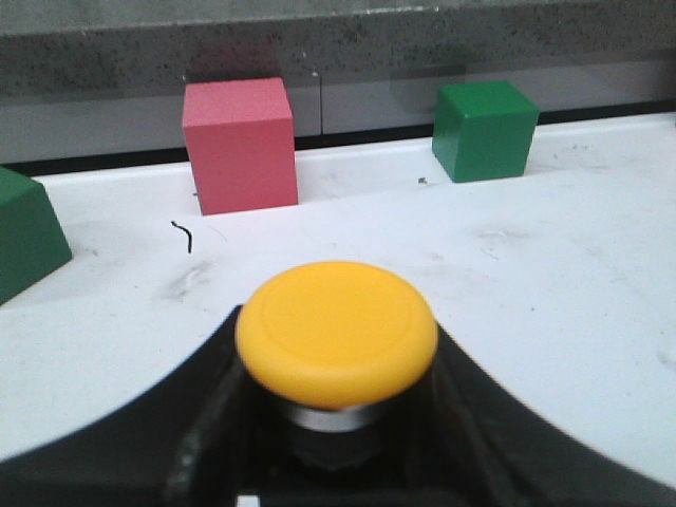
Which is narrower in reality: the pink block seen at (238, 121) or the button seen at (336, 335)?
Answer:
The button.
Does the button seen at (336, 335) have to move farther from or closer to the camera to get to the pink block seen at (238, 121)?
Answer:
Farther.
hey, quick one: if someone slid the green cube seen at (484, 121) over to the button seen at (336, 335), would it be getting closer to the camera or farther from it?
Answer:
Closer.
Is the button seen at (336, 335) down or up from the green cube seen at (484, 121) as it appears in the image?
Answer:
Down.
